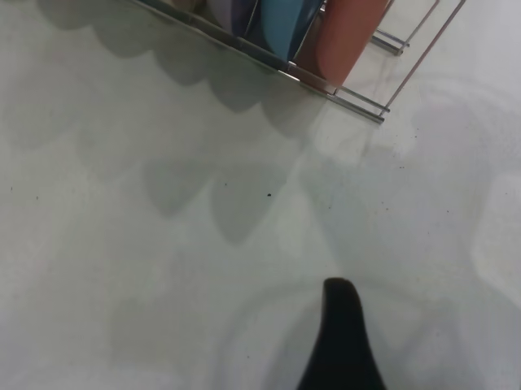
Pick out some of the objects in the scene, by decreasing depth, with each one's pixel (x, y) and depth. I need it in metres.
metal wire rack: [396, 46]; 0.410 m
blue plate: [285, 23]; 0.265 m

